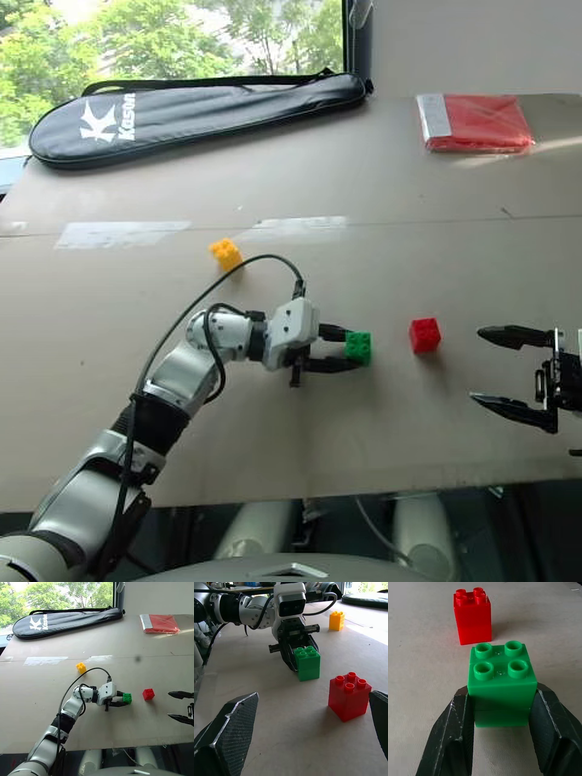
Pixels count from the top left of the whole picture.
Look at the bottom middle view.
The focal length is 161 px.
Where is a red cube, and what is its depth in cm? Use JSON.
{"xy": [349, 696], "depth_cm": 15.4}
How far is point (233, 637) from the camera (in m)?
0.403
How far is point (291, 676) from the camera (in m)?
0.250
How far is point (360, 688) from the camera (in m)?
0.160
